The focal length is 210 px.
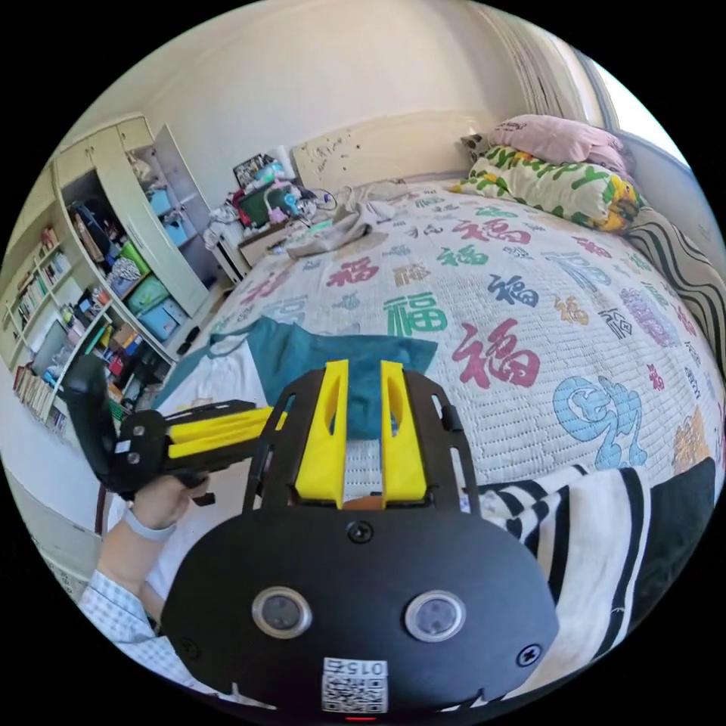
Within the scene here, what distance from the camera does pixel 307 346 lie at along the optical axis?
321mm

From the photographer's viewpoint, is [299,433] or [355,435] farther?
[355,435]

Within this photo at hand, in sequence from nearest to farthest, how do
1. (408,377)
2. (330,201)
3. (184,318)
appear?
(408,377), (330,201), (184,318)

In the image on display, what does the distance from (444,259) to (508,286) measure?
139 millimetres

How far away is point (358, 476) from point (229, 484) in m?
0.172

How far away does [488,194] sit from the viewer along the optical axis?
62.8cm

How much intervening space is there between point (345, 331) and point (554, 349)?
11.38 inches

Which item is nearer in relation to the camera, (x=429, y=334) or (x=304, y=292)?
(x=429, y=334)

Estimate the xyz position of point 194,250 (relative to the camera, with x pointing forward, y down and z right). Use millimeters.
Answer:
(1634, -1240, -1796)

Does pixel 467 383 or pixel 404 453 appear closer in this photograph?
pixel 404 453

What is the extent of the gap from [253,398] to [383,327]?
21.4 centimetres

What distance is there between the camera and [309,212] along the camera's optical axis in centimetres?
107.1

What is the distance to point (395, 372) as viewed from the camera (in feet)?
0.348

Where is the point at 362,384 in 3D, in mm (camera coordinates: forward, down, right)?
(244, 20, -1)

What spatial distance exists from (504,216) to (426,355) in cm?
60.4

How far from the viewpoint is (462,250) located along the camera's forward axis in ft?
1.202

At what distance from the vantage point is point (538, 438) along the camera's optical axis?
0.152 m

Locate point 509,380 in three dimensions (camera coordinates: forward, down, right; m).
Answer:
(0.198, 0.014, 0.157)

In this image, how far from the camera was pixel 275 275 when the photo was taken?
0.607 meters

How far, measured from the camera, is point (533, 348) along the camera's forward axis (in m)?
0.208

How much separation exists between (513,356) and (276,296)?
495 mm

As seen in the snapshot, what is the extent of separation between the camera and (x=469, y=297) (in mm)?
281

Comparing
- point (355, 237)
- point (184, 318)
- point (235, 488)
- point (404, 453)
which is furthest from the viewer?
point (184, 318)
